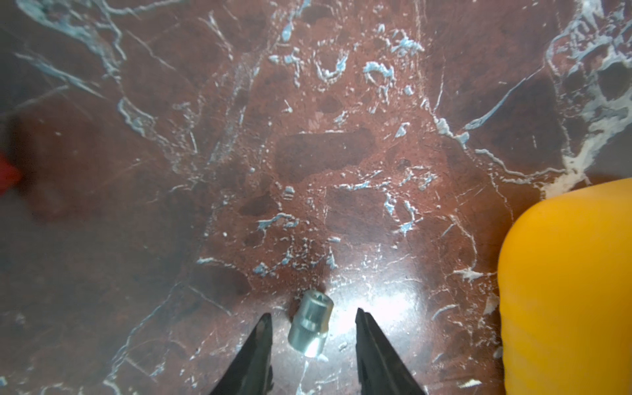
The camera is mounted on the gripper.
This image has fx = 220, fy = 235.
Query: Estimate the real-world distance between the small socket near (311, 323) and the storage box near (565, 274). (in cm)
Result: roughly 10.9 cm
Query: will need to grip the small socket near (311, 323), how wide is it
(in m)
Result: roughly 0.017 m
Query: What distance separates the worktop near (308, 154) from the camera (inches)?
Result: roughly 4.4 in
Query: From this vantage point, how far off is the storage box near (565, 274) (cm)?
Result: roughly 9.2 cm
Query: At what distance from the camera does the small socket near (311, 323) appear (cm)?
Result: roughly 10.5 cm
